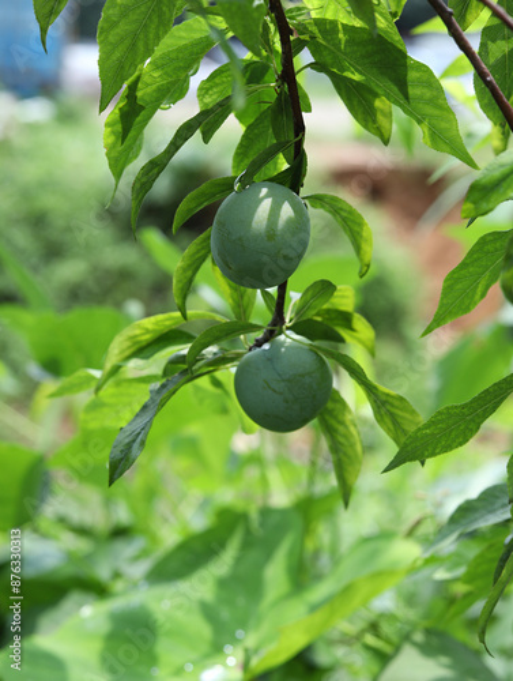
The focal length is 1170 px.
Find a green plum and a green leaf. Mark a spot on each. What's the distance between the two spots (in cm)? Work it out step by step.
Green plum: at (260, 234), depth ≈ 47.3 cm
Green leaf: at (388, 78), depth ≈ 48.6 cm
Difference in the image plane ≈ 8.5 cm
Depth difference = 48.6 - 47.3 = 1.3 cm
Total distance = sqrt(difference in the image plane^2 + depth difference^2) = sqrt(8.5^2 + 1.3^2) = 8.6 cm
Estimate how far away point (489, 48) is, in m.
0.53
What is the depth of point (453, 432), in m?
0.51
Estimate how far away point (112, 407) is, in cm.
64.6
